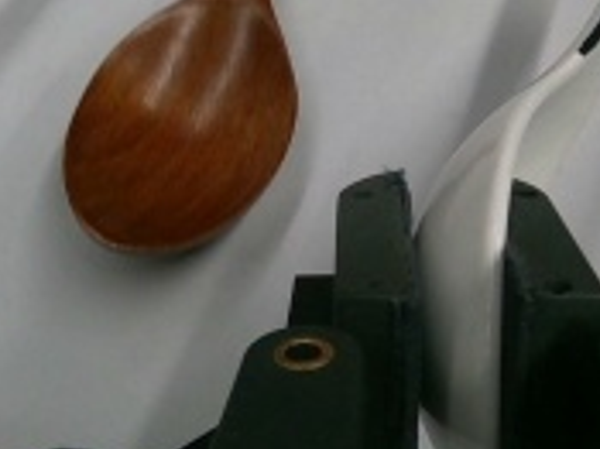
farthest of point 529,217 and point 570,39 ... point 570,39
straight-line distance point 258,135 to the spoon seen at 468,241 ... 7 centimeters
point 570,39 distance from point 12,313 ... 14 centimeters
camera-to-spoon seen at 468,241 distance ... 9 centimeters
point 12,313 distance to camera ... 15 centimeters
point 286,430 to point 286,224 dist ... 9 centimeters
